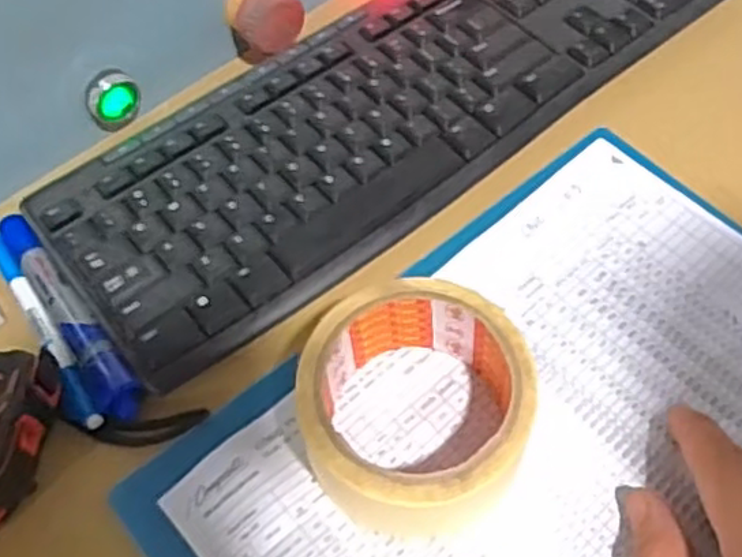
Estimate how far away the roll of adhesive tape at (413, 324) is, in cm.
36.4
